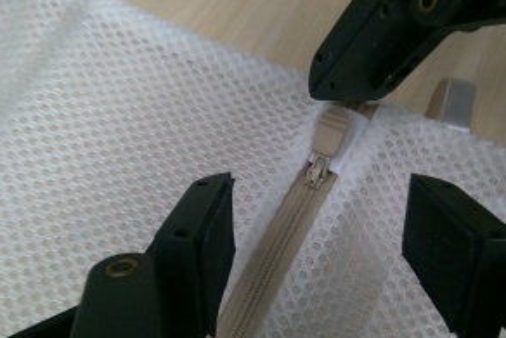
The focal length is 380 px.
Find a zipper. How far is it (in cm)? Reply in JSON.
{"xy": [262, 276], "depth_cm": 12.5}
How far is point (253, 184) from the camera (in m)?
0.13
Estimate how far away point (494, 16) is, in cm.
8.5
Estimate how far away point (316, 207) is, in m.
0.13
